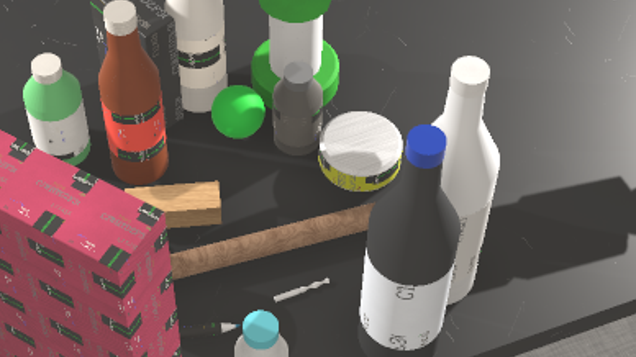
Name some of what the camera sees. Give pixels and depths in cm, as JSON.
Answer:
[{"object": "ball", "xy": [238, 112], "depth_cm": 132.4}]

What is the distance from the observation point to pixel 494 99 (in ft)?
4.62

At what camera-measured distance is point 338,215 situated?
4.203 feet

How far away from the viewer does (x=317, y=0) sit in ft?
4.11

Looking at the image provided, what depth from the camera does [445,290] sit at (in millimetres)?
1123

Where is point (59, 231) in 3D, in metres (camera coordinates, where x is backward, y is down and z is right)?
(-0.929, 0.040, -0.189)

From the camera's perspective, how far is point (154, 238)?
3.112 feet

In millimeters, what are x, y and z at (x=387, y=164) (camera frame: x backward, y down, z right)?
(-1309, -14, 70)

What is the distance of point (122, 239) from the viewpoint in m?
0.93

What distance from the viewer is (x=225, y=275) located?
4.151 ft

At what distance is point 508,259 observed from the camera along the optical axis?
1.29 meters

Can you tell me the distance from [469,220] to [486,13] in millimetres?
414
